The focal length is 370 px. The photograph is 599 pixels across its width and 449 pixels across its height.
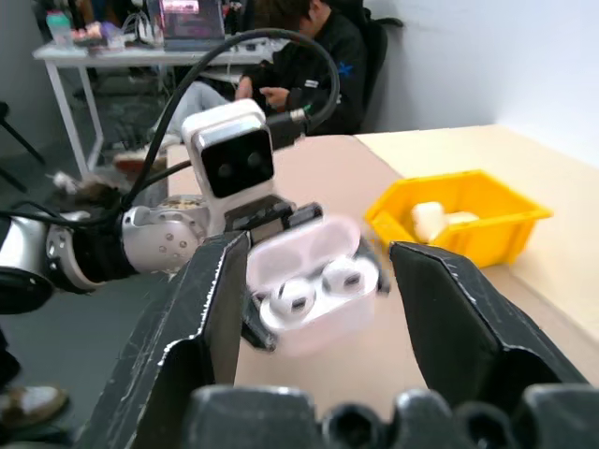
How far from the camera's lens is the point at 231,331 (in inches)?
2.87

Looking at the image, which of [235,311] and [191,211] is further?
[191,211]

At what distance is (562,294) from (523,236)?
0.262ft

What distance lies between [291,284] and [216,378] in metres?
0.116

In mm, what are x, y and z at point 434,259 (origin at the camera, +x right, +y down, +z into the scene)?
(30, 8, 79)

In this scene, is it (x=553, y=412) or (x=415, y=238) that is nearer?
(x=553, y=412)

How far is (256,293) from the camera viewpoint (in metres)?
0.185

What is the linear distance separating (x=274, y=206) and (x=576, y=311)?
35.7 cm

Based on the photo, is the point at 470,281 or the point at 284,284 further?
the point at 284,284

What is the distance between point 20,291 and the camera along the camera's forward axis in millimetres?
269

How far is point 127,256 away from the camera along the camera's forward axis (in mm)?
287

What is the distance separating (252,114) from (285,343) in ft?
0.413

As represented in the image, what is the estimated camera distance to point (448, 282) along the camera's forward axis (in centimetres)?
7.2

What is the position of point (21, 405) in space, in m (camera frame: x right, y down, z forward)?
(-0.709, 0.470, 0.951)

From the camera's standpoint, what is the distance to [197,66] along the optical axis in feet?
0.754

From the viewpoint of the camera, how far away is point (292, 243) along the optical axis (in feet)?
0.607

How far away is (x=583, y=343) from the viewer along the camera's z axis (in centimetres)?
35.0

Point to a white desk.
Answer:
[120,59]
